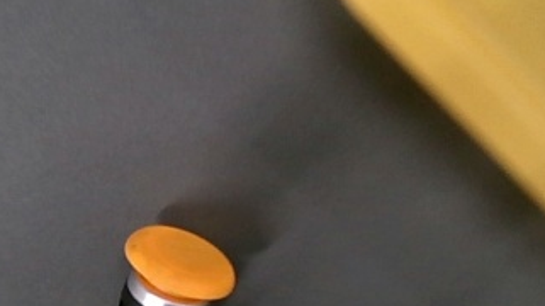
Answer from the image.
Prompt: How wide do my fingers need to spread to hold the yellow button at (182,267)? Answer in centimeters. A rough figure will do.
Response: 4 cm

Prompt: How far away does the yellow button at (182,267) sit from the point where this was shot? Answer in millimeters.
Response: 213 mm

